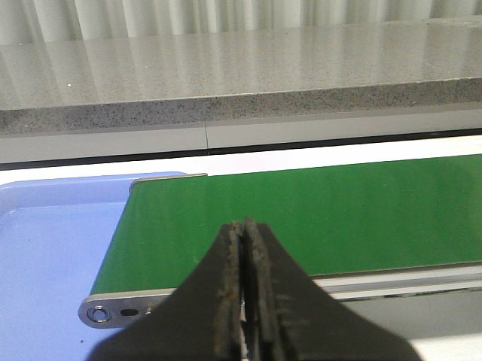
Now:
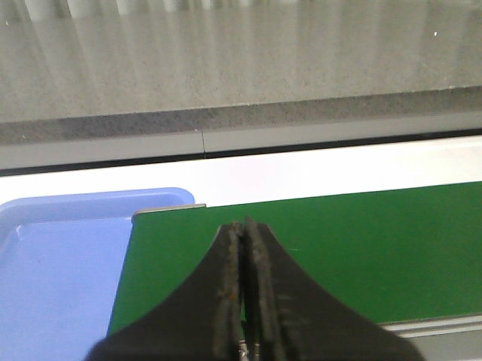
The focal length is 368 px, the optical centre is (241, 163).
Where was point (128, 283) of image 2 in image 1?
[121, 239]
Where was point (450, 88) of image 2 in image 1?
[455, 79]
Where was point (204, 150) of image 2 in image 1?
[208, 146]
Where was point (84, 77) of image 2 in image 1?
[90, 78]
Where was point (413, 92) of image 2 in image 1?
[418, 83]
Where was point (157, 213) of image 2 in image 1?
[156, 182]
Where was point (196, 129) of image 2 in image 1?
[199, 121]
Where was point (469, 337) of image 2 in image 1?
out of view
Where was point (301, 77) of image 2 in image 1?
[305, 75]
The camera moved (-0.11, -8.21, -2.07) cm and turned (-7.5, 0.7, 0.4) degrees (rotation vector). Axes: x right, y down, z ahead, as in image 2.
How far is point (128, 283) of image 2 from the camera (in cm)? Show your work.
Match in image 1: (121, 239)
Lens distortion: small
Corrected for the turn = (121, 239) rotated by (7.5, -0.7, -0.4) degrees = (119, 191)
Shift in y = 191 - 283 = -92 px
Pixels from centre = 191 - 163 = 28 px
Depth = (focal length * move down - pixels from centre * move ahead) / shift = (368 * (-8.21) - 28 * (-2.07)) / (-92) = (-3021.28 - (-57.96)) / (-92) = -2963.32 / (-92) = 32.2 cm
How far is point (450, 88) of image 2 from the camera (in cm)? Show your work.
Match in image 1: (455, 79)
Lens distortion: small
Corrected for the turn = (455, 79) rotated by (7.5, -0.7, -0.4) degrees = (457, 26)
Shift in y = 26 - 88 = -62 px
Pixels from centre = 26 - 163 = -137 px
Depth = (focal length * move down - pixels from centre * move ahead) / shift = (368 * (-8.21) - (-137) * (-2.07)) / (-62) = (-3021.28 - 283.59) / (-62) = -3304.87 / (-62) = 53.3 cm
